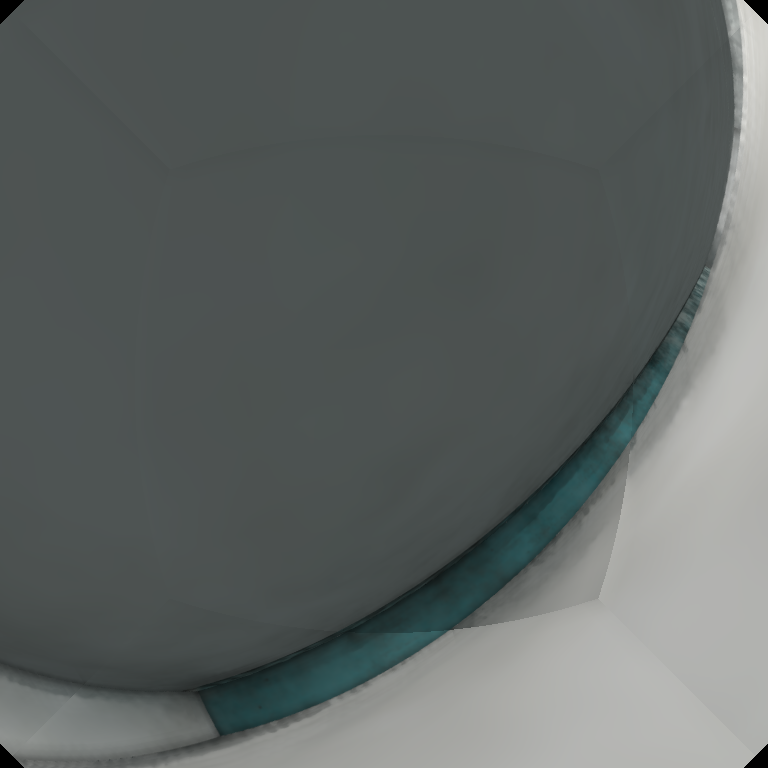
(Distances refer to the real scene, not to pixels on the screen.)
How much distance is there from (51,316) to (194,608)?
0.366 metres

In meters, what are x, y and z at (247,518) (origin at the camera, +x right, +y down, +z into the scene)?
(-0.113, 0.111, 0.230)

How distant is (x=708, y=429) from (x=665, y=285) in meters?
1.183

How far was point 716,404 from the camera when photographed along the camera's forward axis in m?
0.143

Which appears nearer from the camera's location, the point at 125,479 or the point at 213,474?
the point at 125,479

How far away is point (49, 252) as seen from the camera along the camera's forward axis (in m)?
0.068

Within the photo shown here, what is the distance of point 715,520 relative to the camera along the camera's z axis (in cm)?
6.1

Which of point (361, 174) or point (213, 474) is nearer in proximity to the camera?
point (361, 174)

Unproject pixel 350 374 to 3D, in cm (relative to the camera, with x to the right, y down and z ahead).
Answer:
(-2.2, -0.6, 20.6)

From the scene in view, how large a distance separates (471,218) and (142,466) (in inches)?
10.28

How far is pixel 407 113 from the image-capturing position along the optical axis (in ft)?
0.396

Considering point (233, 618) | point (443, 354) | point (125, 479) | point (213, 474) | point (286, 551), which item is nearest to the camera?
point (125, 479)

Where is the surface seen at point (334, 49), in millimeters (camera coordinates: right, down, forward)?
(-22, -148, 83)

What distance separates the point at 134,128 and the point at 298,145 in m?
0.072

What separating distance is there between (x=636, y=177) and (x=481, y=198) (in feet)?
1.210

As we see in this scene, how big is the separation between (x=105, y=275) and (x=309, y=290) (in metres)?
0.101

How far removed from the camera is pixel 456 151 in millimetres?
149

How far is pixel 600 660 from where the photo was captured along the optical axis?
60 mm

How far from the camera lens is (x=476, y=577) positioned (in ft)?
3.326

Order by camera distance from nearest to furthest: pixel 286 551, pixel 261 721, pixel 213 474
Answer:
pixel 213 474, pixel 286 551, pixel 261 721

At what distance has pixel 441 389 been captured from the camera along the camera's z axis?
10.98 inches

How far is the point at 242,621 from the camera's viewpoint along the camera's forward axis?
1.184 ft
